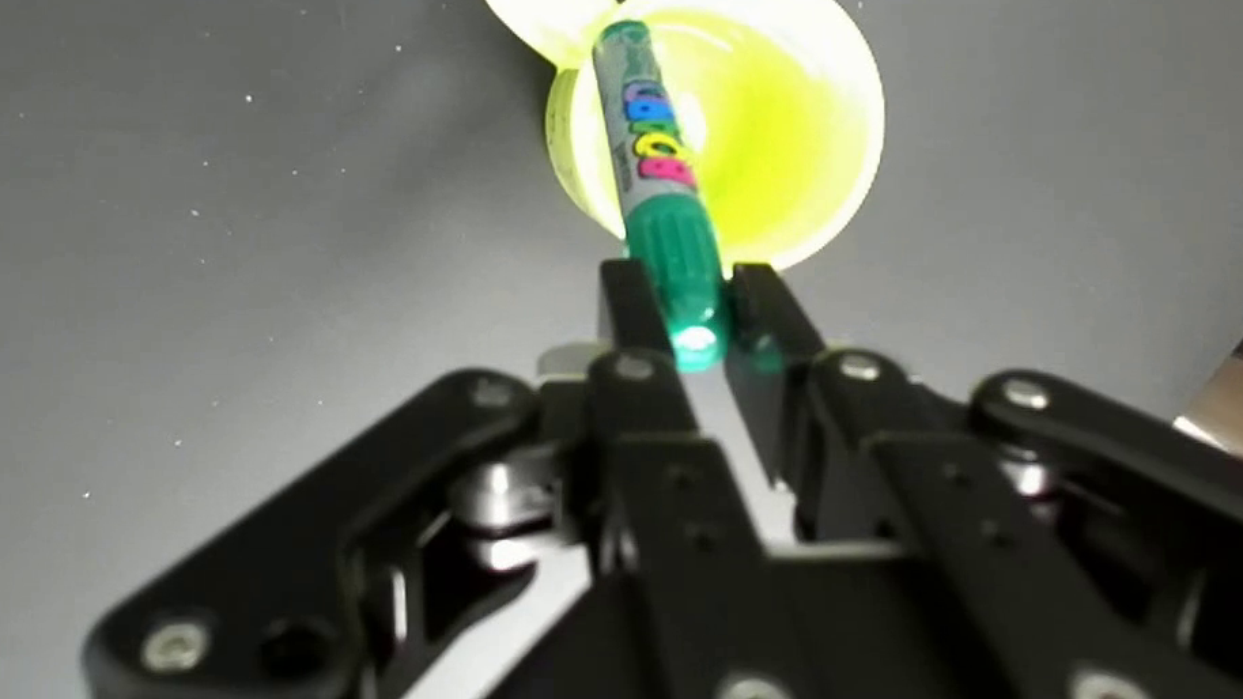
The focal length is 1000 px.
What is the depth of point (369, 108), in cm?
36.0
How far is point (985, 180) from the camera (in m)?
0.377
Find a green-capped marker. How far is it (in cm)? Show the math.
Pixel: (669, 233)
Opposite edges: (621, 207), (695, 184)
Size in the image = √((695 - 621)² + (207 - 184)²) = 77 px
Physical size ≈ 1.5 cm
Depth = focal length × physical size / size in the image = 1000 × 1.5 / 77 = 19.5 cm
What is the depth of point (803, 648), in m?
0.074
